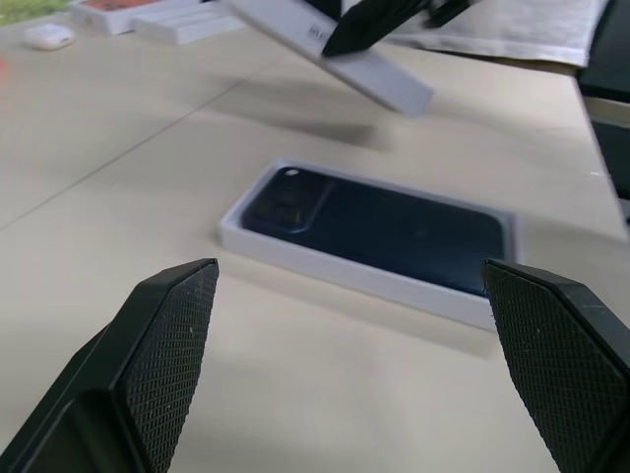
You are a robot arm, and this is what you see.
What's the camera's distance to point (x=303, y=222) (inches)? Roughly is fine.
9 inches

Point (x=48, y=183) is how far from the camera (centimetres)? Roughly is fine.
26 centimetres

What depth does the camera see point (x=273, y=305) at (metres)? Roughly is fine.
0.20 metres

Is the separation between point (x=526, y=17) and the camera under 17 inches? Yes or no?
No

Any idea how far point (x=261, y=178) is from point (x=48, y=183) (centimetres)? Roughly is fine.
15 centimetres

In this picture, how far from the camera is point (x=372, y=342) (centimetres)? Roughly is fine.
19 centimetres

